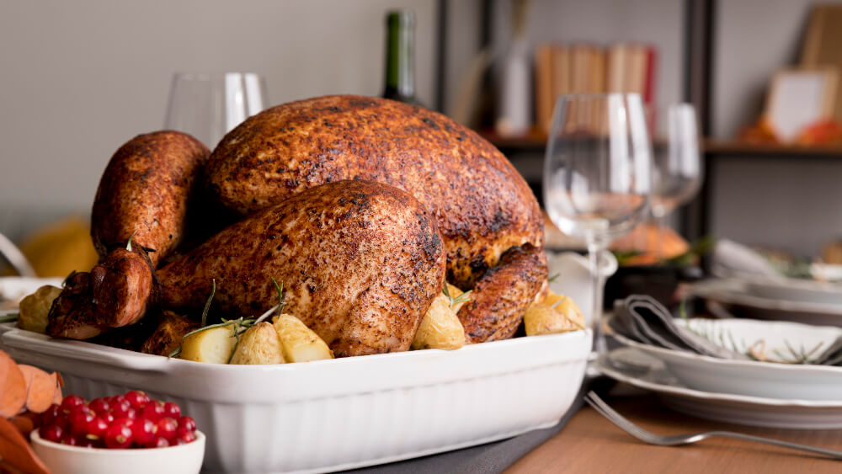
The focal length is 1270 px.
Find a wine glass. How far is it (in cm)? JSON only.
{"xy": [597, 177], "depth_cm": 108.7}
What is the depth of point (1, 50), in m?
1.712
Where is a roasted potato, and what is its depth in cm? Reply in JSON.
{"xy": [553, 316], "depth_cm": 86.4}
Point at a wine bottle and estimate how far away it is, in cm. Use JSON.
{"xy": [400, 57], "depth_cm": 149.5}
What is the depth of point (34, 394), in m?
0.697
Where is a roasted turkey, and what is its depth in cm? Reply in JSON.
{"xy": [317, 224], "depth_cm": 78.9}
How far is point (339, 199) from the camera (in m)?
0.793
